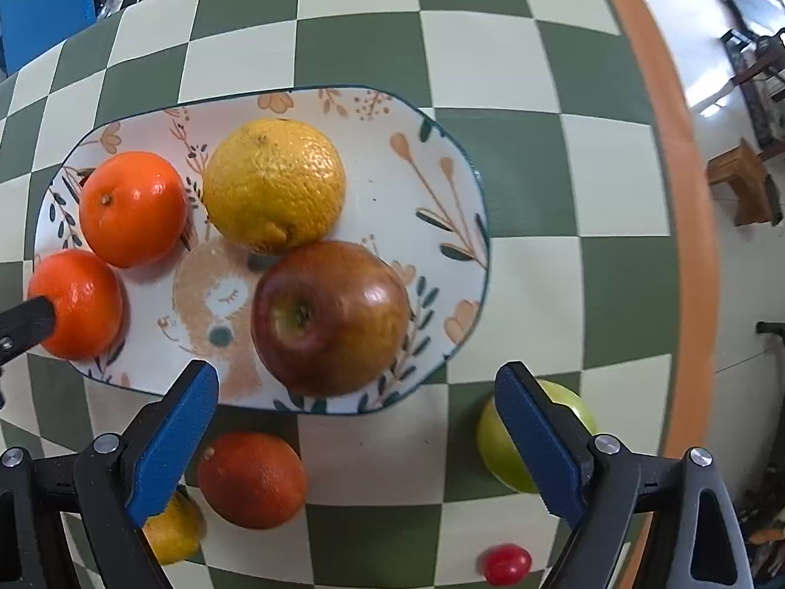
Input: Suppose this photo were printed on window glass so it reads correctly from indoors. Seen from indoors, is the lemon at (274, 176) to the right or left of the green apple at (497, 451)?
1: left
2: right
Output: 1
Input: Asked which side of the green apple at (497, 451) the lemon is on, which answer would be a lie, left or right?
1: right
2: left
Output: 1
